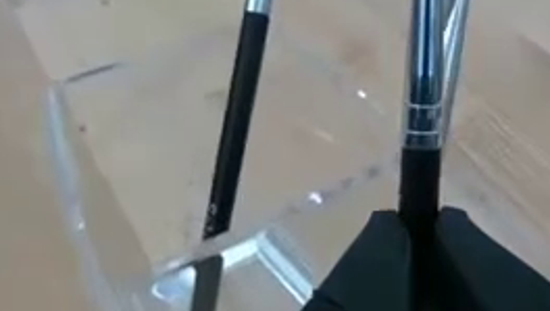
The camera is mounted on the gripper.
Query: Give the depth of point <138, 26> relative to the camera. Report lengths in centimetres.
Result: 30.2 cm
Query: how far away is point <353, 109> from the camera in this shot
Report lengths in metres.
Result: 0.259 m
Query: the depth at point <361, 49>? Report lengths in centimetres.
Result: 28.7 cm
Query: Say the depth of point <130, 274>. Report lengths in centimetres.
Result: 21.1 cm
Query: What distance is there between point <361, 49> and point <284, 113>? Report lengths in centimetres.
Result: 5.3 cm
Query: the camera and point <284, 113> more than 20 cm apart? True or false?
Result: true
